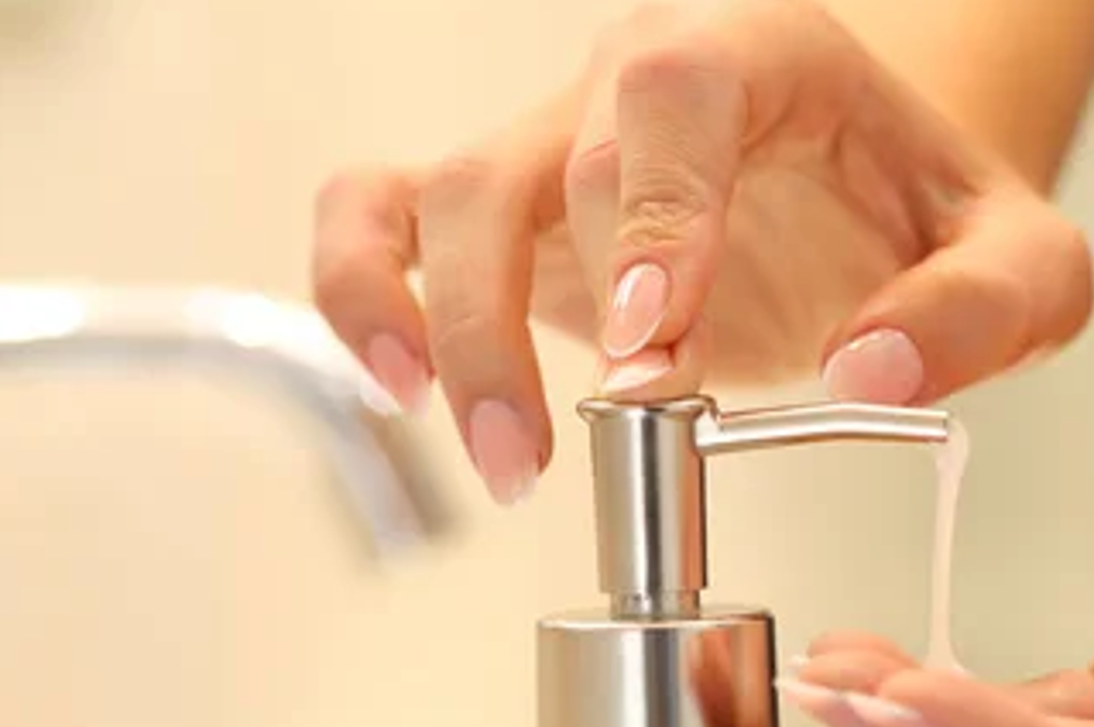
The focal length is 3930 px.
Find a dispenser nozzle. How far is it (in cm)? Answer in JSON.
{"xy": [673, 481], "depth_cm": 57.5}
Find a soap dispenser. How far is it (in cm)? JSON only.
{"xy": [656, 601], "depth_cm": 57.6}
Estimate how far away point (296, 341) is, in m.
0.677
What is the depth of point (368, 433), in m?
0.655
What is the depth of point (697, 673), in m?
0.568
